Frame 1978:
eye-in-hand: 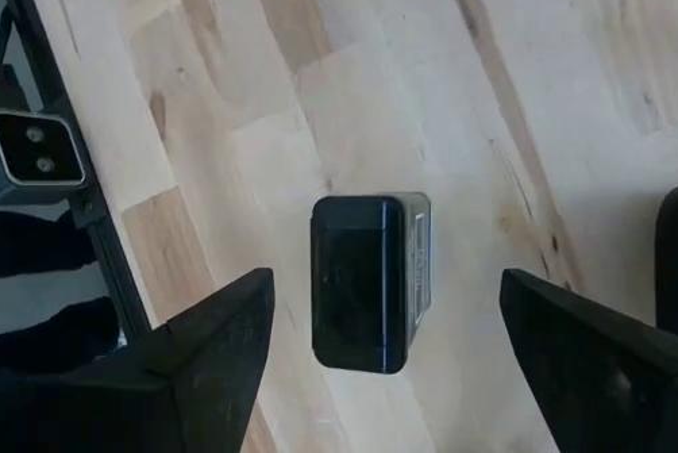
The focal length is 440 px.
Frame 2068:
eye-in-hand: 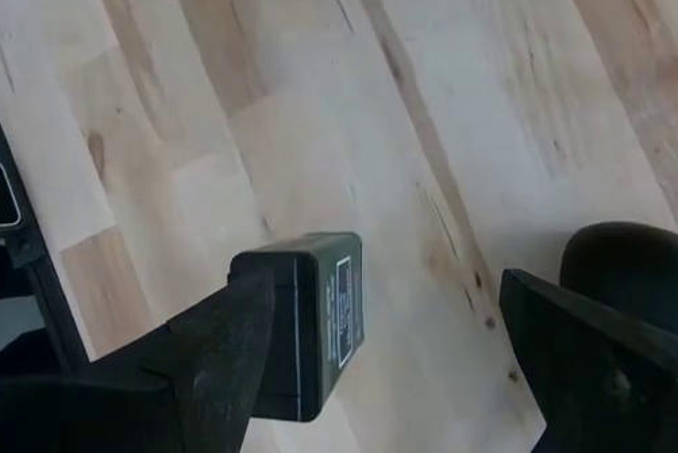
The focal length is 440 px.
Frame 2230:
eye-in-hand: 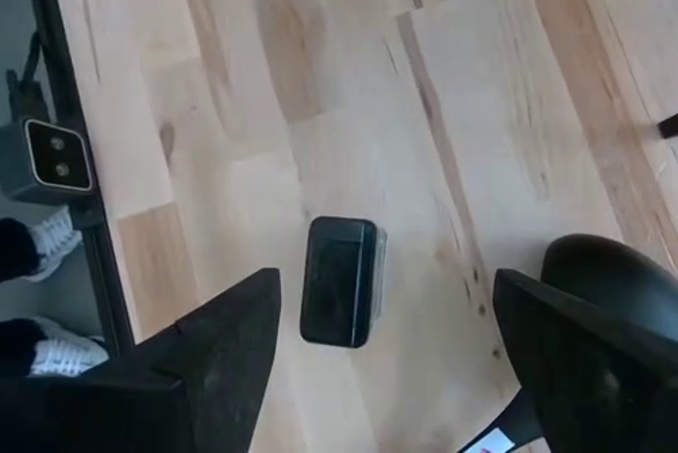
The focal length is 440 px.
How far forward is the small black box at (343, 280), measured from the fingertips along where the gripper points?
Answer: 7.6 cm
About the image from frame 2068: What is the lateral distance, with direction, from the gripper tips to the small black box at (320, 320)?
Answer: 2.0 cm to the left
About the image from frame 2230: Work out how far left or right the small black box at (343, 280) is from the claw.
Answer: 1.3 cm to the left
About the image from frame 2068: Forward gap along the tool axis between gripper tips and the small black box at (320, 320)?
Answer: 3.3 cm
